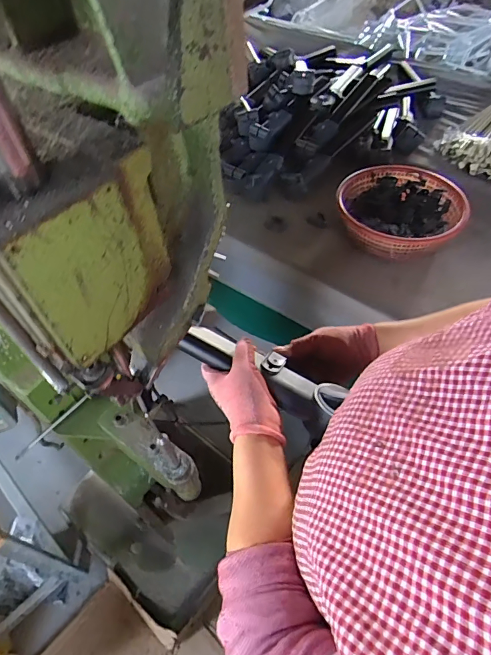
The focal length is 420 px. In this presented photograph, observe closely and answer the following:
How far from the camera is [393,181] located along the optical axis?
1114mm

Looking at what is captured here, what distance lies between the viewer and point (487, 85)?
1.646 m

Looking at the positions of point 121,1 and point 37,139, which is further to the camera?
point 37,139

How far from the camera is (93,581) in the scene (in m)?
1.265

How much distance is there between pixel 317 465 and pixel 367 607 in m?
0.115

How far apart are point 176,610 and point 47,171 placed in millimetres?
1278

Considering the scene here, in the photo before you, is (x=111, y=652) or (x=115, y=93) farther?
(x=111, y=652)

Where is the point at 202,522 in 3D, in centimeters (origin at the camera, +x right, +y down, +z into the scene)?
(-12.6, 57.3, 122.3)

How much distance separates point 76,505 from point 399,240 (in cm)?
122.4

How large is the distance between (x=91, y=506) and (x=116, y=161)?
133.6 centimetres

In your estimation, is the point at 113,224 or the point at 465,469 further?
the point at 113,224

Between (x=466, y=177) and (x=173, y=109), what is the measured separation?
1233mm

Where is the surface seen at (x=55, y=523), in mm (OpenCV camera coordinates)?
(-646, 664, 1413)

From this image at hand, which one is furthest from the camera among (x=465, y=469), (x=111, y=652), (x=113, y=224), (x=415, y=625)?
(x=111, y=652)

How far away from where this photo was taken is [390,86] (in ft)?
4.673

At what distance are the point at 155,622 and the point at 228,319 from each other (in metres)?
0.899

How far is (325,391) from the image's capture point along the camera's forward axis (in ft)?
1.610

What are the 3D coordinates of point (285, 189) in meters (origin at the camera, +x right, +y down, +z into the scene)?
(0.113, -0.386, 1.167)

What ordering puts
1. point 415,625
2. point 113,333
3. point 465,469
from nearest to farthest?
1. point 415,625
2. point 465,469
3. point 113,333

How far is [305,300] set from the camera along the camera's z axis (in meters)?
1.069

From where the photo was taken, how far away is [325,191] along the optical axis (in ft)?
3.806

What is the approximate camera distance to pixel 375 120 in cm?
134.1

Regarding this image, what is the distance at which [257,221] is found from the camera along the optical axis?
3.753 feet
